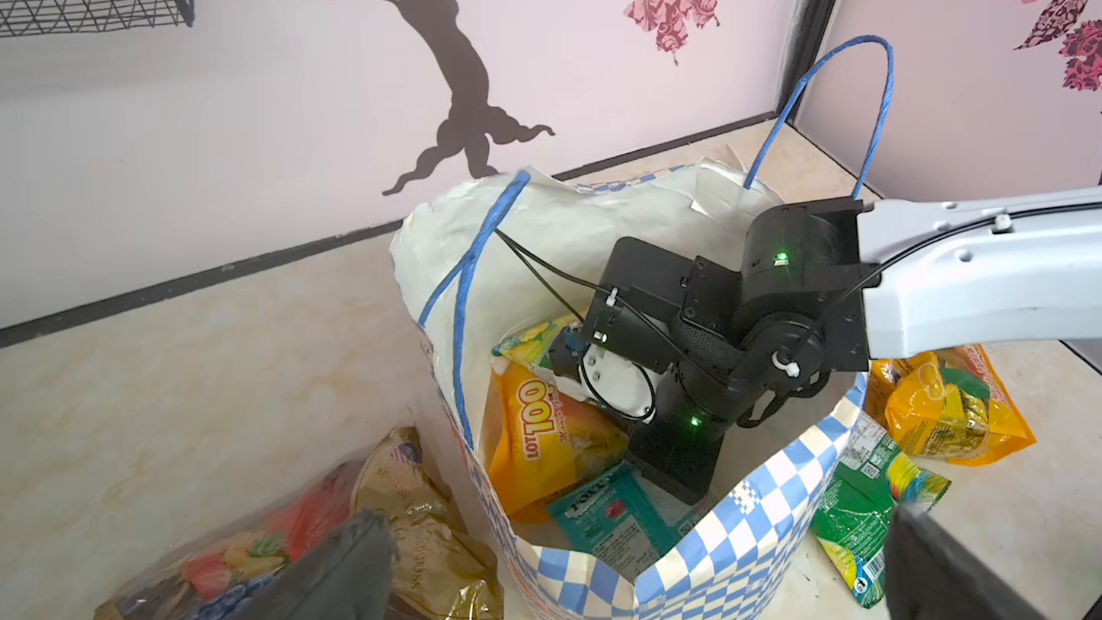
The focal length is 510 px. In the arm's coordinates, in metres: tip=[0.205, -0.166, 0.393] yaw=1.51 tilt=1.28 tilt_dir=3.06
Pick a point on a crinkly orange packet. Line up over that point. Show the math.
Crinkly orange packet: pixel (541, 448)
Going straight down, the gripper lands: below the picture
Error right in the picture ≈ -0.052 m
Error up in the picture ≈ 0.183 m
Picture right, in the arm's axes = (cos(yaw), sin(yaw)) = (cos(1.51), sin(1.51)) = (0.061, 0.998)
Picture up, in the arm's axes = (-sin(yaw), cos(yaw)) = (-0.998, 0.061)
Move = error right × picture right + error up × picture up = -0.052 × (0.061, 0.998) + 0.183 × (-0.998, 0.061) = (-0.186, -0.041) m
Target = tip + move = (0.205, -0.166) + (-0.186, -0.041) = (0.019, -0.207) m
Length of the move = √((-0.186)² + (-0.041)²) = 0.190 m
Lined up before moving (within 0.02 m)? 0.190 ≥ 0.02, so no
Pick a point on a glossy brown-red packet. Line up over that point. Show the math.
Glossy brown-red packet: pixel (439, 573)
Going straight down, the gripper lands: below the picture
Error right in the picture ≈ -0.112 m
Error up in the picture ≈ 0.084 m
Picture right, in the arm's axes = (cos(yaw), sin(yaw)) = (cos(1.51), sin(1.51)) = (0.061, 0.998)
Picture up, in the arm's axes = (-sin(yaw), cos(yaw)) = (-0.998, 0.061)
Move = error right × picture right + error up × picture up = -0.112 × (0.061, 0.998) + 0.084 × (-0.998, 0.061) = (-0.091, -0.107) m
Target = tip + move = (0.205, -0.166) + (-0.091, -0.107) = (0.114, -0.273) m
Length of the move = √((-0.091)² + (-0.107)²) = 0.140 m
Lined up before moving (within 0.02 m)? 0.140 ≥ 0.02, so no
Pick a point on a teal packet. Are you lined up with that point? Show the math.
Teal packet: pixel (613, 517)
Going straight down, the gripper lands: below the picture
Error right in the picture ≈ 0.015 m
Error up in the picture ≈ 0.138 m
Picture right, in the arm's axes = (cos(yaw), sin(yaw)) = (cos(1.51), sin(1.51)) = (0.061, 0.998)
Picture up, in the arm's axes = (-sin(yaw), cos(yaw)) = (-0.998, 0.061)
Move = error right × picture right + error up × picture up = 0.015 × (0.061, 0.998) + 0.138 × (-0.998, 0.061) = (-0.137, 0.023) m
Target = tip + move = (0.205, -0.166) + (-0.137, 0.023) = (0.068, -0.143) m
Length of the move = √((-0.137)² + 0.023²) = 0.139 m
Lined up (within 0.02 m)? 0.139 ≥ 0.02, so no
